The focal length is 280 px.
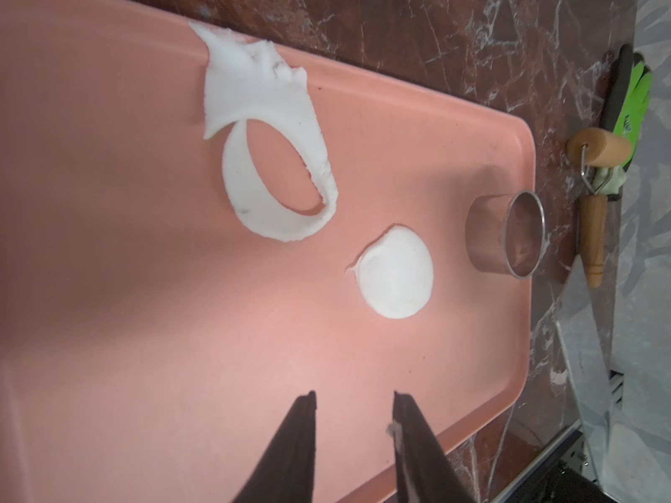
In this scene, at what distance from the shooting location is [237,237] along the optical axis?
0.484 ft

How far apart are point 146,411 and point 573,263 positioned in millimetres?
478

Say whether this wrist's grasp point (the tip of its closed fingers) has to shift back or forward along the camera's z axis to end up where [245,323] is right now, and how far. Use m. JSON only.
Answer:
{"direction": "forward", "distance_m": 0.058}

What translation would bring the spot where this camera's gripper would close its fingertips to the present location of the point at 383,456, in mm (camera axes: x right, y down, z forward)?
(30, 94, 115)

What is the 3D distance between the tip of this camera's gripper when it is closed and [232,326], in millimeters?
81

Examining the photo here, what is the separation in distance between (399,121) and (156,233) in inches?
6.31

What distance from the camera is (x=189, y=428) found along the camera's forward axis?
0.14 metres

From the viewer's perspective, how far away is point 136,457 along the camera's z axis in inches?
5.26

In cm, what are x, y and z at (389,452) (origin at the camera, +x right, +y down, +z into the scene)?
(4.2, 14.4, 21.3)

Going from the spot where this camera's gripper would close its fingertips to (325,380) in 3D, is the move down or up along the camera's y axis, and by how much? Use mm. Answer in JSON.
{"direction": "down", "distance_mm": 27}

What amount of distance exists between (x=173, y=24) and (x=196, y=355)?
140 mm

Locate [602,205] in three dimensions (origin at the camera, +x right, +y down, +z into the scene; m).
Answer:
(0.345, -0.055, 0.341)

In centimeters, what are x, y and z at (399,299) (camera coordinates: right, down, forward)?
(4.6, 3.3, 20.0)

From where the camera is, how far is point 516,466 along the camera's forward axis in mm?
327

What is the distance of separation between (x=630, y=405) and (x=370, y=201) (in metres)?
0.71

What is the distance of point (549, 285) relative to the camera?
33.8cm

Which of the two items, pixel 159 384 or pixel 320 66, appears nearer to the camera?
pixel 159 384

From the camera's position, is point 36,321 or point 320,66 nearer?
point 36,321

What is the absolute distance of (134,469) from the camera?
0.13m

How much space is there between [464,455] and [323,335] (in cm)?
21.4

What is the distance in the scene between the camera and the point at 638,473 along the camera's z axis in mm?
513

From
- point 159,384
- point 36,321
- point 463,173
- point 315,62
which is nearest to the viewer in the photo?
point 36,321

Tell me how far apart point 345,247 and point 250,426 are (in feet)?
0.36

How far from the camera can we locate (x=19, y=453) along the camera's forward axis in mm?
114

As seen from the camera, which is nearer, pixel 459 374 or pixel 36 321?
pixel 36 321

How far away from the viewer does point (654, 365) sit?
481mm

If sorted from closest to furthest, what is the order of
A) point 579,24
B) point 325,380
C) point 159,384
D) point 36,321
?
point 36,321, point 159,384, point 325,380, point 579,24
